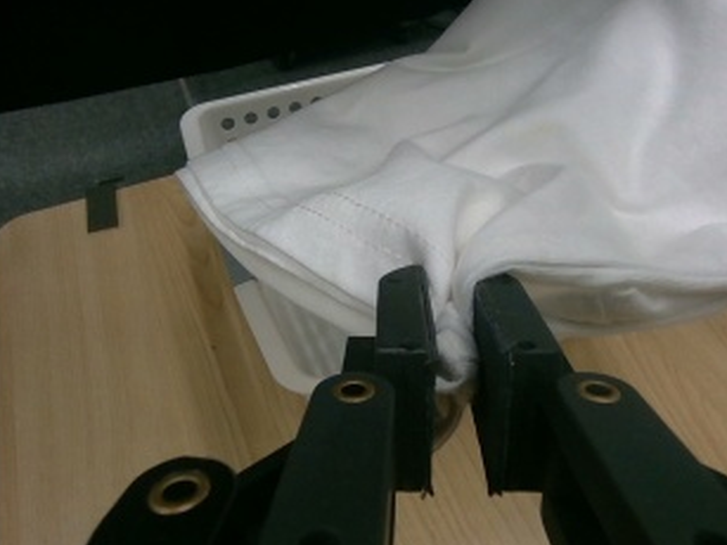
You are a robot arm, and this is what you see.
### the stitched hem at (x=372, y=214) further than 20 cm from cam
no

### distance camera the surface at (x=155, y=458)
about 27.1 cm

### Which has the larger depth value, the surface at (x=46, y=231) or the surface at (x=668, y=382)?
the surface at (x=46, y=231)

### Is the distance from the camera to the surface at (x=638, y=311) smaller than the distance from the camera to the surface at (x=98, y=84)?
yes

